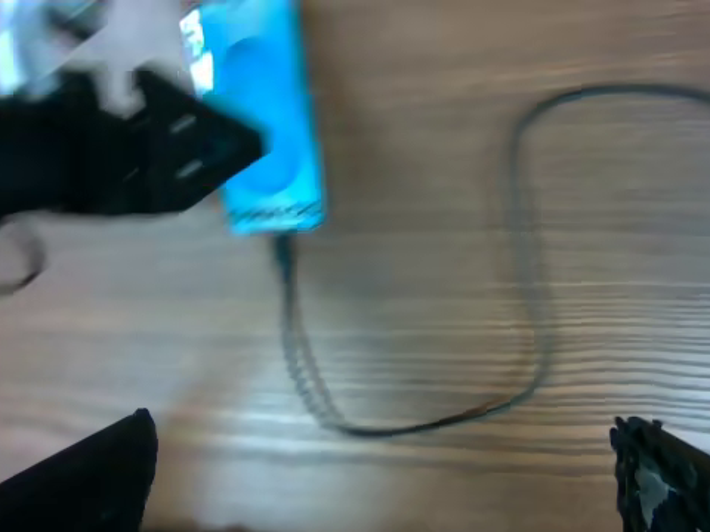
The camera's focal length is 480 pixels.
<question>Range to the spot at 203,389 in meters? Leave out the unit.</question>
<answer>0.390</answer>
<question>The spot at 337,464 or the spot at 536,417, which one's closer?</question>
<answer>spot at 536,417</answer>
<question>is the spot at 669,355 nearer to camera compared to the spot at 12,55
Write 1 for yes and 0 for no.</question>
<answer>1</answer>
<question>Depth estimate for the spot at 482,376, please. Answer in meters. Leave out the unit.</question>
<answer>0.327</answer>
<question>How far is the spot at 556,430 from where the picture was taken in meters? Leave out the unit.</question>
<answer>0.325</answer>
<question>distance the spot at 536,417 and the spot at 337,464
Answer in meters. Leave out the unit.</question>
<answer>0.157</answer>
